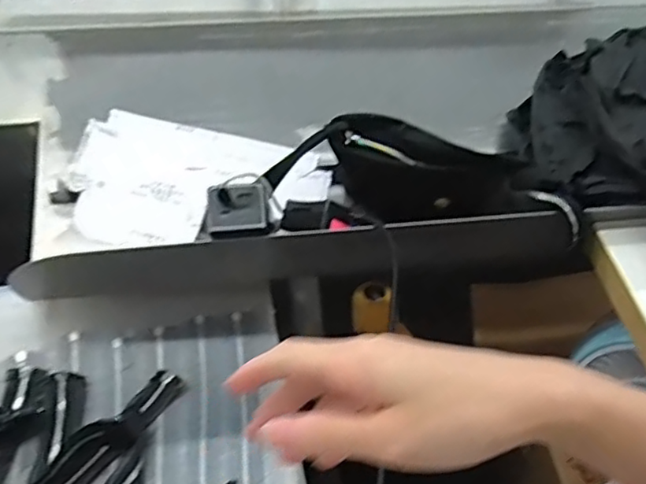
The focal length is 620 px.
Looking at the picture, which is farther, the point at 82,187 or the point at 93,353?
the point at 82,187

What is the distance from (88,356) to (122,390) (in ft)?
0.192

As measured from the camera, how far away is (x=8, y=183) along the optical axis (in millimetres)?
912

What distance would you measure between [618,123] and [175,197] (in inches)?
19.67

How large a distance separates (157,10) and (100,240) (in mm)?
361

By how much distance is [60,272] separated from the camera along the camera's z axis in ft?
2.336

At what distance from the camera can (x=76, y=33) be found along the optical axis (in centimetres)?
86.1

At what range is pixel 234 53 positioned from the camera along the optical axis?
85.6cm

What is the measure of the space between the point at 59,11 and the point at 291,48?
31.3 centimetres

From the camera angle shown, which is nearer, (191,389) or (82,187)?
(191,389)

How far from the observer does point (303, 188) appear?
75.7 cm

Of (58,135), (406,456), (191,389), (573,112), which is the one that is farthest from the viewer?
(58,135)

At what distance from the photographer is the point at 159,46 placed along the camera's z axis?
862mm

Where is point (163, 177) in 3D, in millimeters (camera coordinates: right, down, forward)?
(-179, -71, 762)

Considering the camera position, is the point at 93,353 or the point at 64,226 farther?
the point at 64,226

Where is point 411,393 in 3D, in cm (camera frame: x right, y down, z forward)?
(3.6, 6.2, 24.5)

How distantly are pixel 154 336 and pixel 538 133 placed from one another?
48.3cm

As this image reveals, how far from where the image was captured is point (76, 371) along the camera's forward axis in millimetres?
660

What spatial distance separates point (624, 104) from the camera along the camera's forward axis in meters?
0.641

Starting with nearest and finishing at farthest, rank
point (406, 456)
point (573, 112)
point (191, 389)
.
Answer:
point (406, 456) → point (191, 389) → point (573, 112)

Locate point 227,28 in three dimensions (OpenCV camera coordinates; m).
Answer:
(-0.119, -0.275, 0.871)

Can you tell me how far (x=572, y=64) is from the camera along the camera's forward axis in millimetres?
746

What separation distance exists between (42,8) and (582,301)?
35.03 inches
